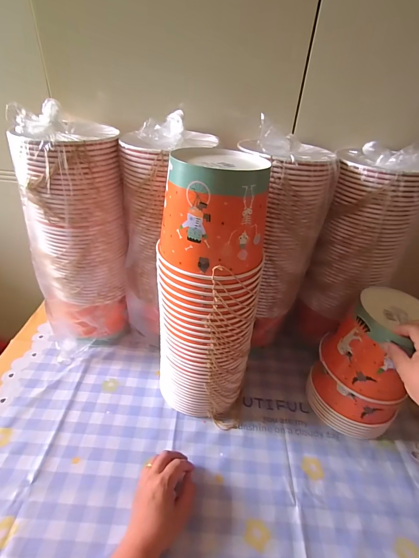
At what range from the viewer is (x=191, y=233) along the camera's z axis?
0.373m

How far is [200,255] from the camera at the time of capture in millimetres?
381

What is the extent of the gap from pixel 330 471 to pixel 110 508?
35.7 centimetres

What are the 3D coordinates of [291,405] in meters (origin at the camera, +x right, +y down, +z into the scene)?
(0.167, 0.256, 0.605)

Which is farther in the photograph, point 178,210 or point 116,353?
point 116,353

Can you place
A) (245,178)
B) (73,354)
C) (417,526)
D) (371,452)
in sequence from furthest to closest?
(73,354) > (371,452) > (417,526) > (245,178)

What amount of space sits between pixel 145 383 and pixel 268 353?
0.969 feet

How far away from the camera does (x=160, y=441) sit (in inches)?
20.59

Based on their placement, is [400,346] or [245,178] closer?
[245,178]

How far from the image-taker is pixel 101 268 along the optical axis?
0.574 meters

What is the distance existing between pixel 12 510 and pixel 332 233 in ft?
2.182

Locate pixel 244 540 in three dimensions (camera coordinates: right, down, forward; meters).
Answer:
(0.049, 0.369, 0.421)

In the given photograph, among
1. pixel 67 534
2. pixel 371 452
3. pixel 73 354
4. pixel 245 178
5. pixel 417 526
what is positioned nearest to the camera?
pixel 245 178

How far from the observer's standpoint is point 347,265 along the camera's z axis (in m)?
0.549

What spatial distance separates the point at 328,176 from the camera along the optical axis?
0.468 meters

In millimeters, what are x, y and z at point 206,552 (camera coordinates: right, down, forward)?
(-4, 374, 407)

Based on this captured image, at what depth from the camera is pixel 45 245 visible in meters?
0.536

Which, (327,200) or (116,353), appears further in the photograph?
(116,353)

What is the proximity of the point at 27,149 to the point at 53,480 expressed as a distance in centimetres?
50.3

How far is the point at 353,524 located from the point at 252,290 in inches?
15.06

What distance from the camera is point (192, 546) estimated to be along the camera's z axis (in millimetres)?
410

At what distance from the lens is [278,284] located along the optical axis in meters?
0.572

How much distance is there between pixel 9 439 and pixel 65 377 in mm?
136
